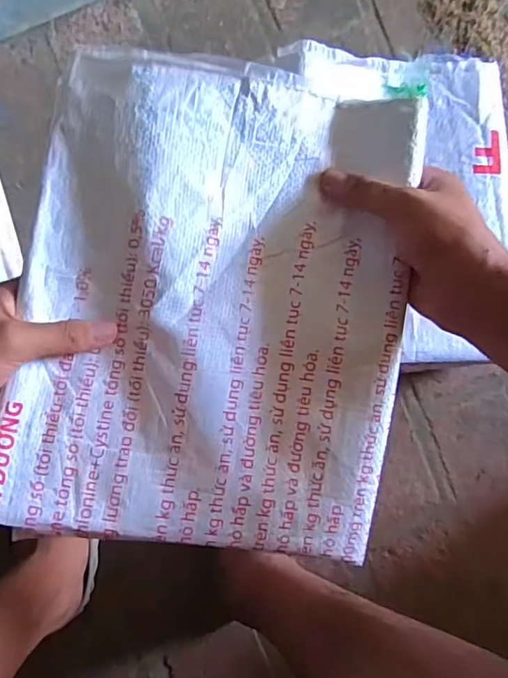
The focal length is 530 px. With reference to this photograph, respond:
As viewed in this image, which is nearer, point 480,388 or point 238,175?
point 238,175

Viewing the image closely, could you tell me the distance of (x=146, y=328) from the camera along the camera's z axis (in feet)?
1.151

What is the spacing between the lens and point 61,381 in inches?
13.70

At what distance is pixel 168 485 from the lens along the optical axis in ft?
1.128

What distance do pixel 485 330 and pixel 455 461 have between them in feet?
1.230

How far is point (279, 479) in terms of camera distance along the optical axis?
35.7 centimetres

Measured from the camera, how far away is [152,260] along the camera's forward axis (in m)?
0.346

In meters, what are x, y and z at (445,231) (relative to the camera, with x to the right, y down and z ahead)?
(0.114, -0.065, 0.329)

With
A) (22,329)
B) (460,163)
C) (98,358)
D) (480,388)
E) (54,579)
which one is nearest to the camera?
(22,329)

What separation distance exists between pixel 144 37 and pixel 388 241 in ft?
1.473

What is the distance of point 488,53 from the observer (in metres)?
0.681

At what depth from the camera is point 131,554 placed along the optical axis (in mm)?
637

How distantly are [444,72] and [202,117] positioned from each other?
39.3 cm

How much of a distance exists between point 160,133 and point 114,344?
14.5 centimetres

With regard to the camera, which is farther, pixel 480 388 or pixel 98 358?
pixel 480 388

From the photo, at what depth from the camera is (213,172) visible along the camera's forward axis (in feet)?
1.178

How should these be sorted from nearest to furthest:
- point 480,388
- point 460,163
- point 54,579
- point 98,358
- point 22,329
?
point 22,329, point 98,358, point 54,579, point 460,163, point 480,388

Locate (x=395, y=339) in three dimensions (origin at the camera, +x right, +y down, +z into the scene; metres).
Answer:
(0.095, 0.000, 0.366)

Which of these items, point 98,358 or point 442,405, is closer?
point 98,358

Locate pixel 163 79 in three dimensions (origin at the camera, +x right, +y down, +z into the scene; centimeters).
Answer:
(-6.1, -17.4, 35.1)

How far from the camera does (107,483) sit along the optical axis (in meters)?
0.340

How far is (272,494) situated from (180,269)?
6.41 inches

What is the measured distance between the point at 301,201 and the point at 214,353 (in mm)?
124
